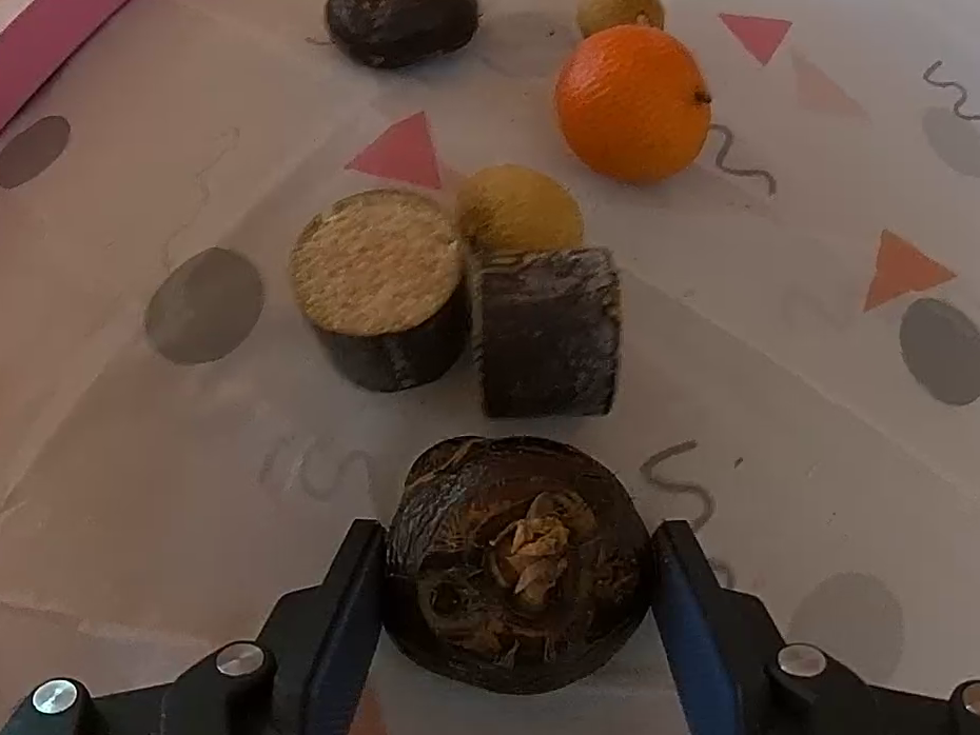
### How far into the scene is the dark round fruit at (x=517, y=551), counting from the camera in cm? Number only.
9.8

### Can you estimate how wide the dark round fruit at (x=517, y=551) actually is in cm? Number only.
4.4

